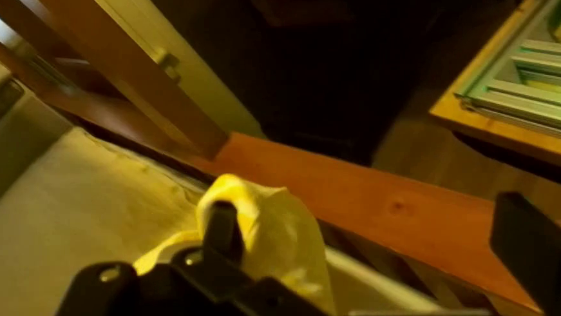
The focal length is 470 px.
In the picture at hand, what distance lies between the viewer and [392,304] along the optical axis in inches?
19.25

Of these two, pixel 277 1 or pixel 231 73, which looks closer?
pixel 277 1

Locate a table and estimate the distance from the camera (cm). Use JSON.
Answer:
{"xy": [447, 108], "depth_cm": 66.2}

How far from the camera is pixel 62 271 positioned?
2.803ft

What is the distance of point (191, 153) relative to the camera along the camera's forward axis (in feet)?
2.13

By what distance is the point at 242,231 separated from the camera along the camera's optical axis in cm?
14.8

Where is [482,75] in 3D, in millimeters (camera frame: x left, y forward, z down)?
(-278, 652, -114)

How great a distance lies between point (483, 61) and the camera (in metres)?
0.67

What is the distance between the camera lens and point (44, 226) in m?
1.02

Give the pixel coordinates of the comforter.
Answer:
[286, 237]

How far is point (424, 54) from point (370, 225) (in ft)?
5.13

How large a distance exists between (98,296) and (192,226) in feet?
2.11

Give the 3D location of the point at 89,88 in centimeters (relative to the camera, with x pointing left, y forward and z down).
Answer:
(44.4, 109.5, -16.3)

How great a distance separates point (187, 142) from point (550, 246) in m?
0.52

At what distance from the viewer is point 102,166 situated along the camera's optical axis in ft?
3.38

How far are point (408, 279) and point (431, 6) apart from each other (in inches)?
60.39

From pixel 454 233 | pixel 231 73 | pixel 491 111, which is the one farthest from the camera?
pixel 231 73

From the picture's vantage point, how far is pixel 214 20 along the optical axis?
1434 mm

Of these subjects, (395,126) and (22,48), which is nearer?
(22,48)
